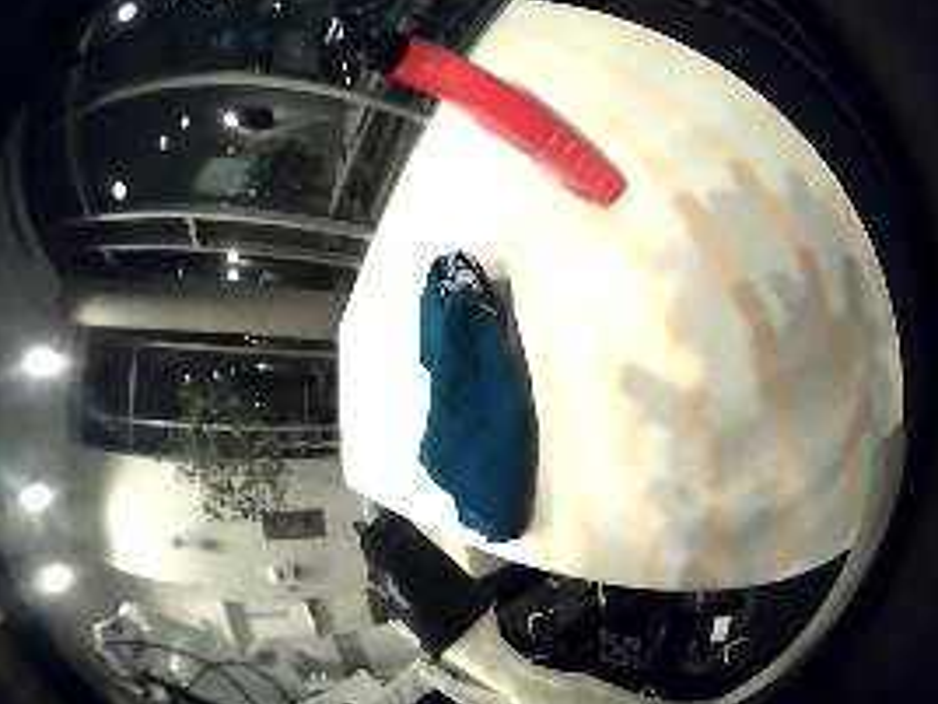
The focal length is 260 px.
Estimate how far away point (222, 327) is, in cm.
227.7
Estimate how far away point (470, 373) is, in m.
0.280
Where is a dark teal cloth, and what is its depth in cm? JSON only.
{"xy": [477, 443], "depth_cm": 27.2}
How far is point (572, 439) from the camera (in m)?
0.241
